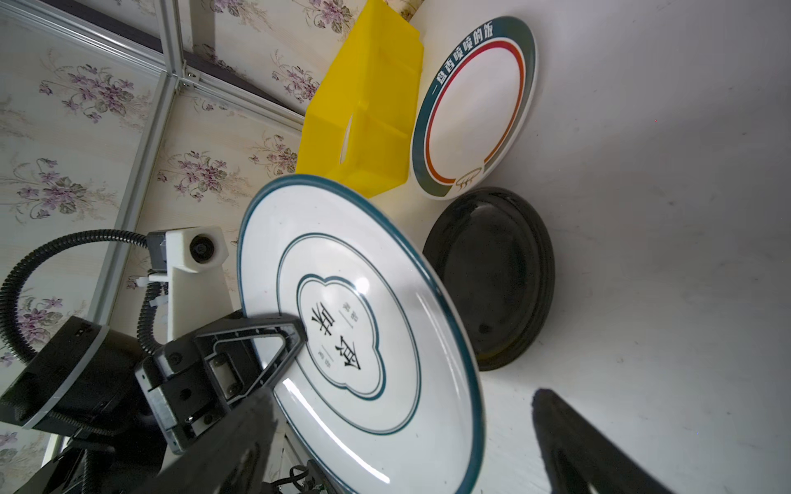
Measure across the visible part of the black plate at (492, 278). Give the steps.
Actual size ≈ 13.6 cm
Edge pixels: (462, 195), (533, 341)
Apparent size = √((533 − 462)² + (341 − 195)²) = 162 px
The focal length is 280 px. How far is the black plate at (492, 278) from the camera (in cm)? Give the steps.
Distance from the camera = focal length × actual size / apparent size = 280 × 13.6 / 162 = 23.5 cm
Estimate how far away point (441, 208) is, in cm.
32.8
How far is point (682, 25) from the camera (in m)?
0.167
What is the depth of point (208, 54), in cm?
70.0
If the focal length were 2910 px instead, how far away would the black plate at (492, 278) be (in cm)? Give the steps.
Distance from the camera = focal length × actual size / apparent size = 2910 × 13.6 / 162 = 244.3 cm
